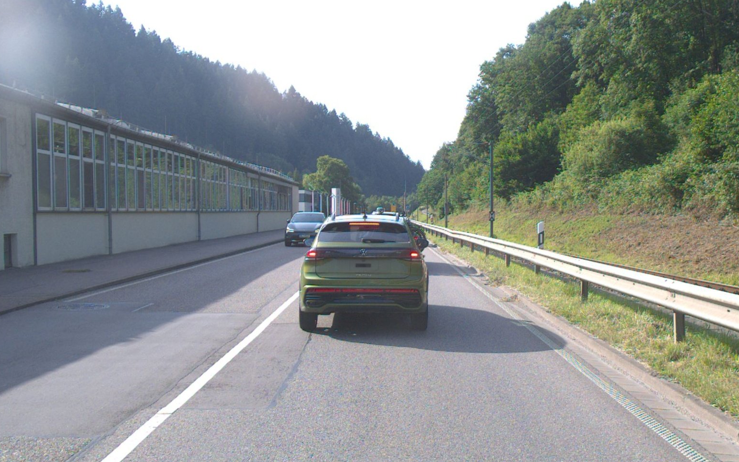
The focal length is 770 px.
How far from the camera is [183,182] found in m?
34.9

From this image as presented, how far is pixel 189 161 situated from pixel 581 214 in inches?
1163

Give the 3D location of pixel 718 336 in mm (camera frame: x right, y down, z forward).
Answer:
(3607, 1043, 7886)

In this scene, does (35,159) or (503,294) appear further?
(35,159)

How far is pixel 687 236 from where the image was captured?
101 feet

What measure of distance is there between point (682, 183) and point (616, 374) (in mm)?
32860

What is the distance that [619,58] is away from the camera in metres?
74.9

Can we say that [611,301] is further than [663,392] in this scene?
Yes

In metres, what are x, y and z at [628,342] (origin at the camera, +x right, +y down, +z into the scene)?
(2.91, 1.19, 8.58)

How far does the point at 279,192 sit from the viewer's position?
2566 inches

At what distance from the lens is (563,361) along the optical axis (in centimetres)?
825

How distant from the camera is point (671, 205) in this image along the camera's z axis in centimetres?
3878

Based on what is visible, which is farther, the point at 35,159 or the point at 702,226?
the point at 702,226

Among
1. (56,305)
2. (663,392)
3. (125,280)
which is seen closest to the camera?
(663,392)

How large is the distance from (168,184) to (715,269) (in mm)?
21176

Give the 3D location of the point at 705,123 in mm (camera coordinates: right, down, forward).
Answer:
(16041, -4917, 36300)

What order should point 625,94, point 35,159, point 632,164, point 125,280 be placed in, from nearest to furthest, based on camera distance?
point 125,280 < point 35,159 < point 632,164 < point 625,94

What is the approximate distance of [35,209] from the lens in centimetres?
2007

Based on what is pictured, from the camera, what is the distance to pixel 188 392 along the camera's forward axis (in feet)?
21.9

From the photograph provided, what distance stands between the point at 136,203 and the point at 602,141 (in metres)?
36.6

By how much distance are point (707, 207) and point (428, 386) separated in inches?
1229

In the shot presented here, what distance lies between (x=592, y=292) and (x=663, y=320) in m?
3.38

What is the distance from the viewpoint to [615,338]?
354 inches
